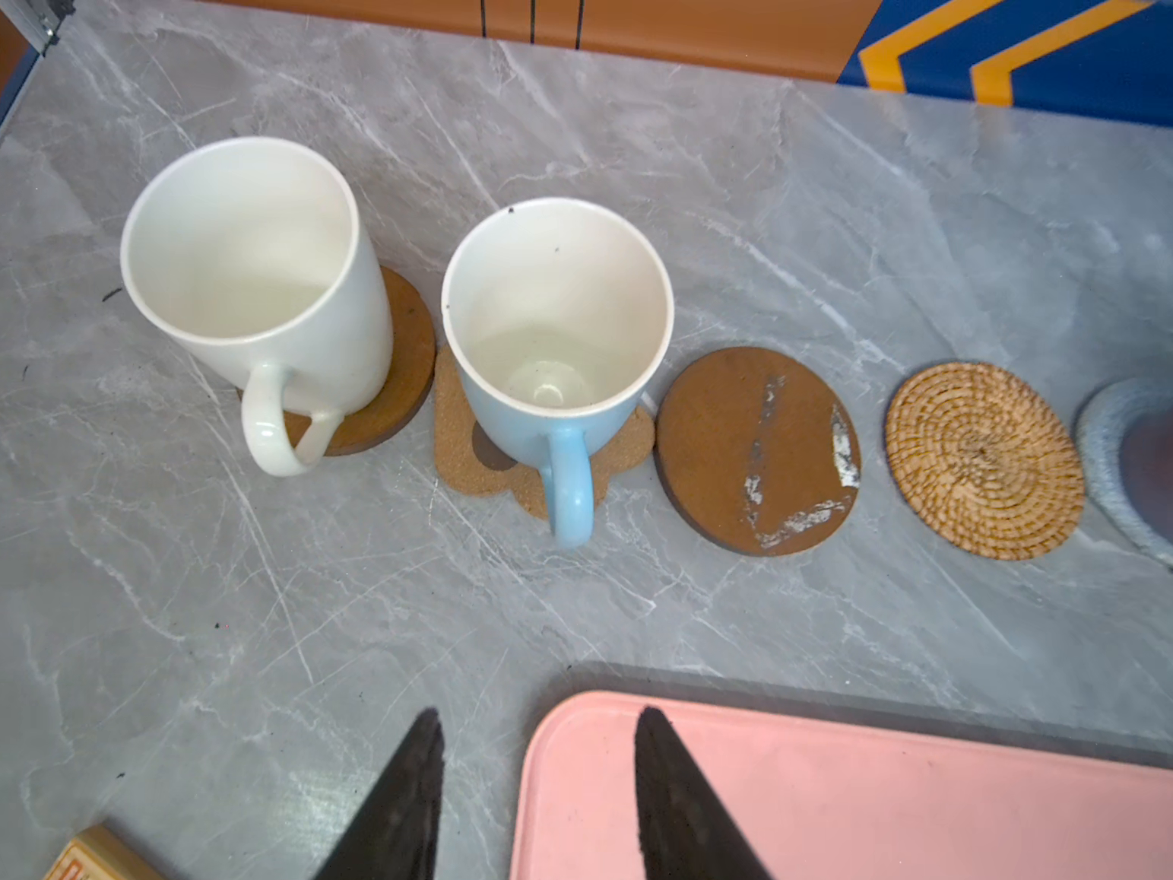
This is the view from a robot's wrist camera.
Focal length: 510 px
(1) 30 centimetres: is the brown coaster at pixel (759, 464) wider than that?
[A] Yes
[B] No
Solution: B
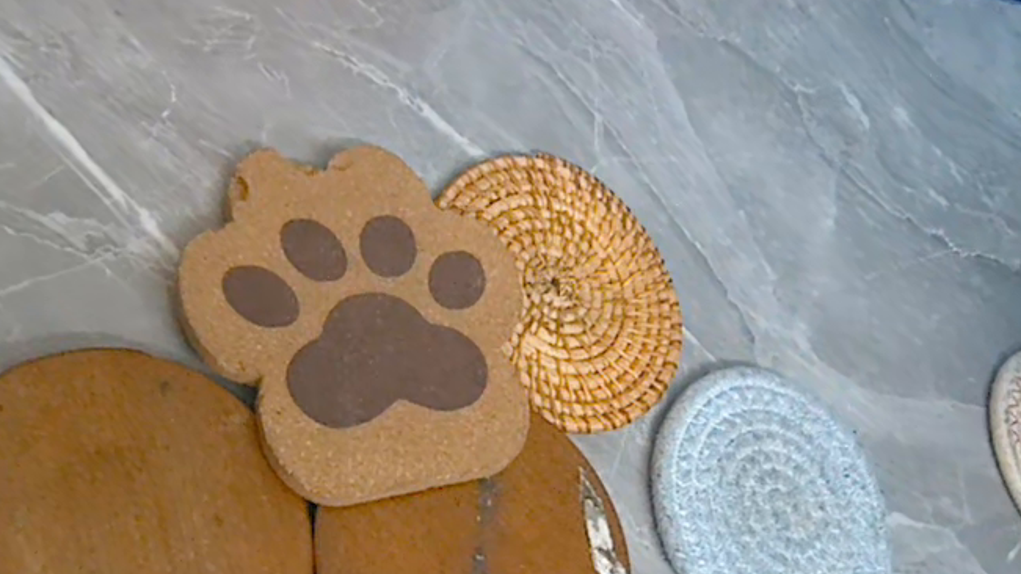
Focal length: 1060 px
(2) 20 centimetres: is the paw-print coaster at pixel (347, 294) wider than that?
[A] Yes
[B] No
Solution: B
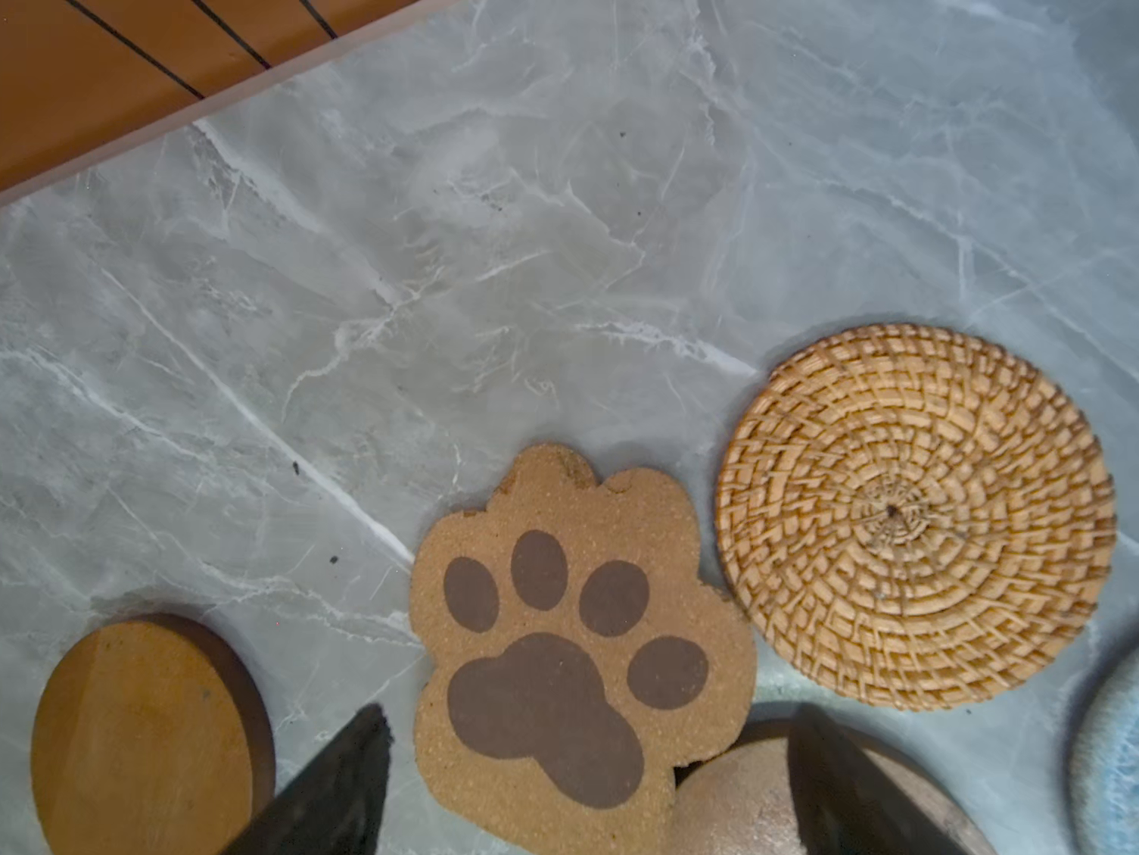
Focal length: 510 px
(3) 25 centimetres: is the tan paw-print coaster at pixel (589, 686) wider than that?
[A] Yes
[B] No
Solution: B
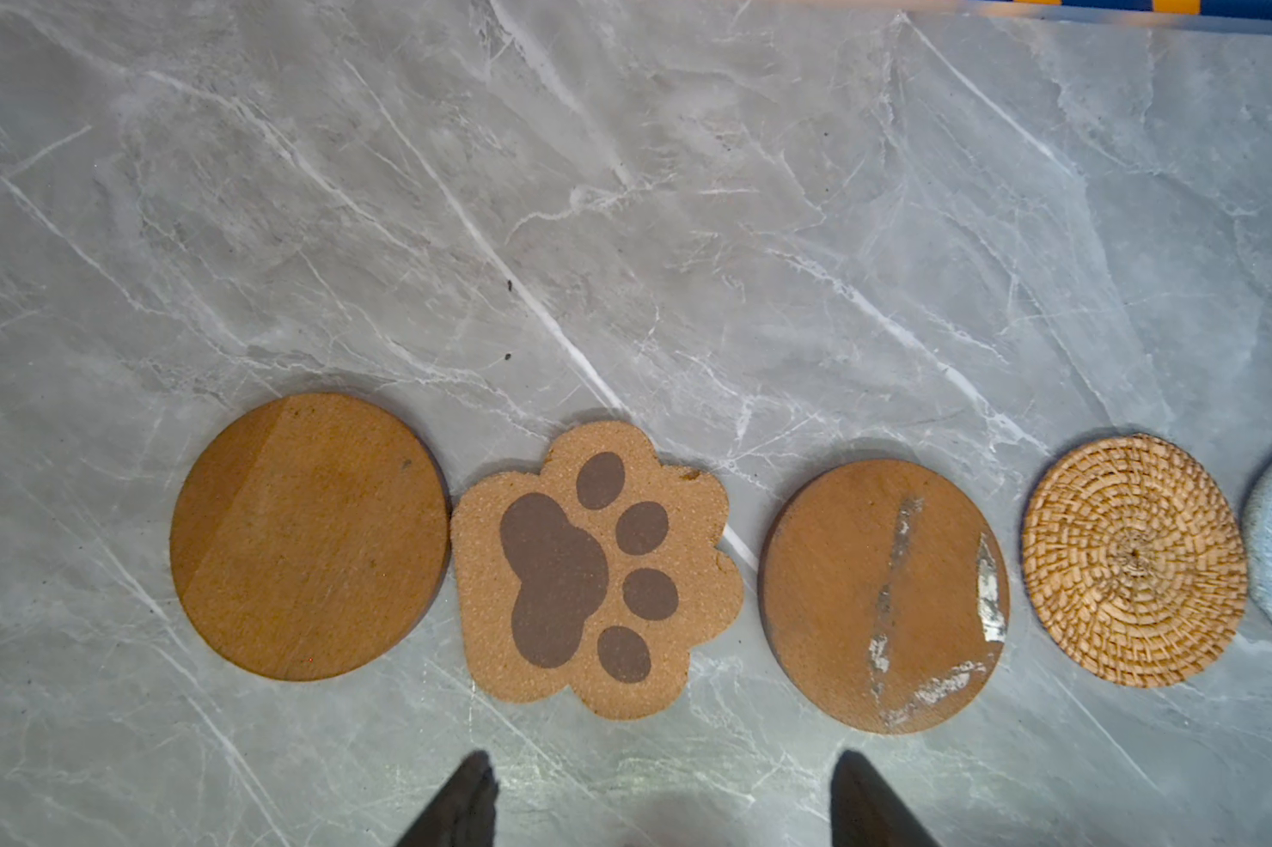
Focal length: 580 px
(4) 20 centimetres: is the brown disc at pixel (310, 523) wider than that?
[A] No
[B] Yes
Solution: A
